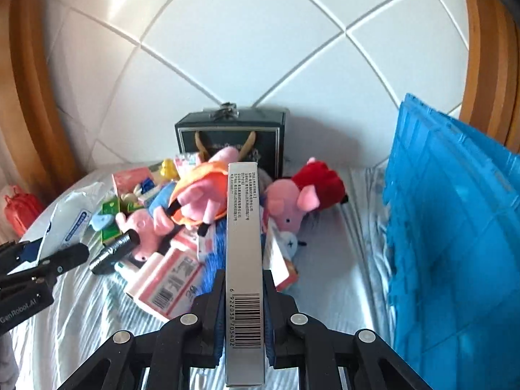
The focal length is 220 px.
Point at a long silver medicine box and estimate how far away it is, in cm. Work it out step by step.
Location: (243, 260)
Endpoints: (225, 274), (262, 274)
Size in pixels = 262 - 225 = 37 px
Physical size ≈ 1.7 cm
Distance = focal length · physical size / size in pixels = 220 · 1.7 / 37 = 10.1 cm
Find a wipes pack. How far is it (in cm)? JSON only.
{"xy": [68, 221], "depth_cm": 13.2}
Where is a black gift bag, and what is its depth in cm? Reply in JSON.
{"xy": [230, 138], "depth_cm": 51.5}
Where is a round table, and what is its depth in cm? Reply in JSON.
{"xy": [68, 315], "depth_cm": 32.2}
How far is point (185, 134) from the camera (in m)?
0.53
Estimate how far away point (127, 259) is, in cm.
40.0
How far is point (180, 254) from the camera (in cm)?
35.3
